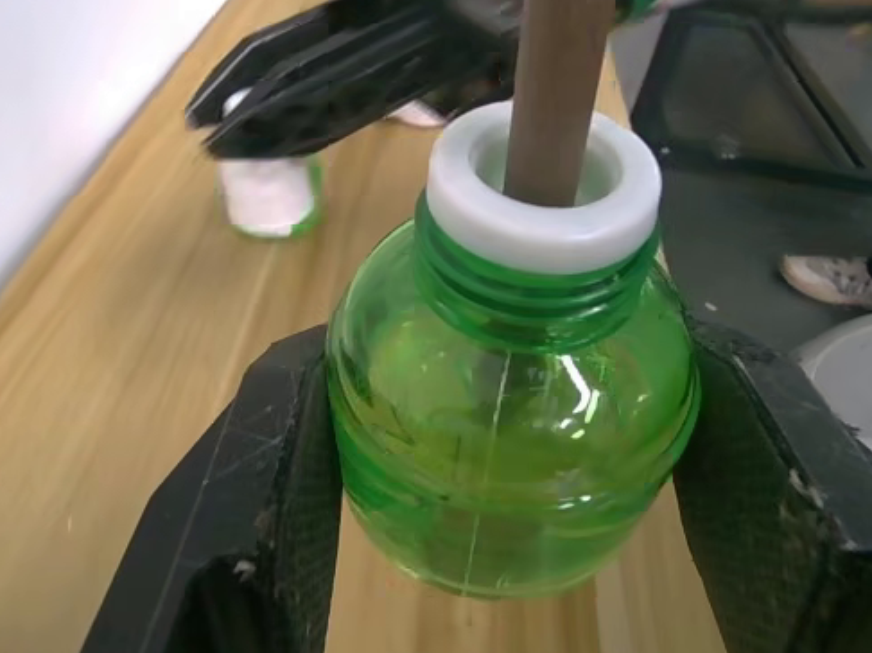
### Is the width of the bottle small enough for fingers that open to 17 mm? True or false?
false

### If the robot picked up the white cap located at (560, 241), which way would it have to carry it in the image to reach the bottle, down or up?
down

